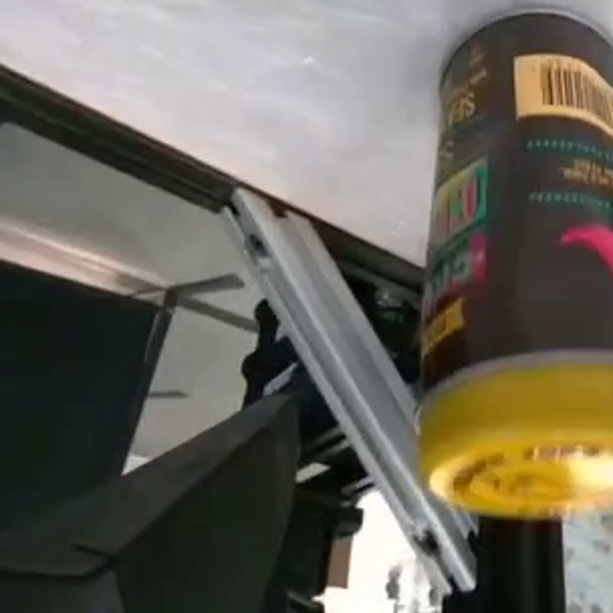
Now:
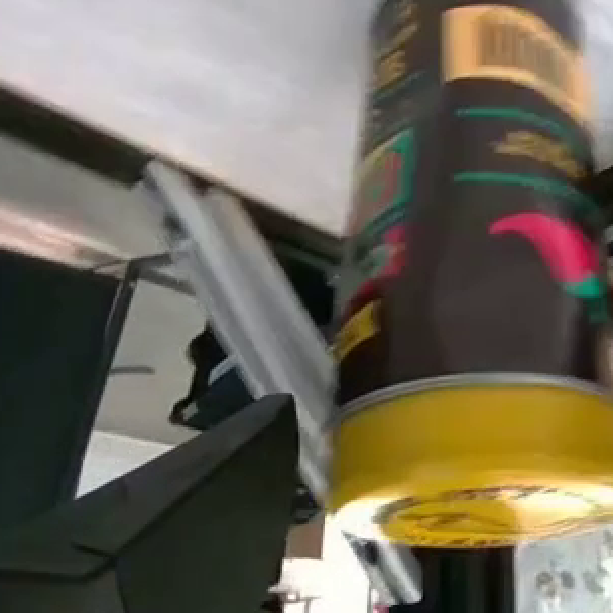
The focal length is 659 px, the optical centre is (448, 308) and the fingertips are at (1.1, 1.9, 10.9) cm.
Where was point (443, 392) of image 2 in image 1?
[520, 368]
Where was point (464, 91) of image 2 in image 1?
[532, 127]
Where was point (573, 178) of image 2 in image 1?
out of view
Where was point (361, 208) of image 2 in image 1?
[443, 225]
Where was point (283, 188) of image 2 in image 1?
[351, 212]
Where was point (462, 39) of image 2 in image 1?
[527, 83]
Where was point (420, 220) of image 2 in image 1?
[497, 233]
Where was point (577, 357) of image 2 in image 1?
out of view
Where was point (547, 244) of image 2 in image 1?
[606, 250]
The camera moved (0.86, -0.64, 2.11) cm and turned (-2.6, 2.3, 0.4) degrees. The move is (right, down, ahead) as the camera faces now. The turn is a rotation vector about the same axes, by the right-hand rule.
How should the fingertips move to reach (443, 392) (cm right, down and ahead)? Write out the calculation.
In image 1: (520, 368)
Lens distortion: small
Corrected for the turn = (520, 368) rotated by (2.6, -2.3, -0.4) degrees = (493, 337)
Disparity in y = 337 − 392 = -55 px
Pixels from centre = 337 − 308 = 29 px
Depth = (focal length × move down − pixels from centre × move ahead) ÷ disparity = (659 × (-0.64) − 29 × 2.11) ÷ (-55) = (-421.76 − 61.19) ÷ (-55) = -482.95 ÷ (-55) = 8.8 cm
Right of the camera = (x − centre x) × depth ÷ focal length = (443 − 448) × 8.8 ÷ 659 = -0.1 cm
Down from the camera = (y − centre y) × depth ÷ focal length = (392 − 308) × 8.8 ÷ 659 = 1.1 cm
Offset = (right, down, depth) − fingertips = (-0.1, 1.1, 8.8) − (1.1, 1.9, 10.9) = (-1.2, -0.8, -2.1) cm
Between the fingers? maybe
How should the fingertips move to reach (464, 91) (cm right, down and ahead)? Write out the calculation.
In image 1: (532, 127)
Lens distortion: small
Corrected for the turn = (532, 127) rotated by (2.6, -2.3, -0.4) degrees = (505, 95)
Disparity in x = 505 − 464 = 41 px
Pixels from centre = 505 − 448 = 57 px
Depth = (focal length × move right − pixels from centre × move ahead) ÷ disparity = (659 × 0.86 − 57 × 2.11) ÷ 41 = (566.74 − 120.27) ÷ 41 = 446.47 ÷ 41 = 10.9 cm
Right of the camera = (x − centre x) × depth ÷ focal length = (464 − 448) × 10.9 ÷ 659 = 0.3 cm
Down from the camera = (y − centre y) × depth ÷ focal length = (91 − 308) × 10.9 ÷ 659 = -3.6 cm
Offset = (right, down, depth) − fingertips = (0.3, -3.6, 10.9) − (1.1, 1.9, 10.9) = (-0.8, -5.5, 0.0) cm
Between the fingers? no
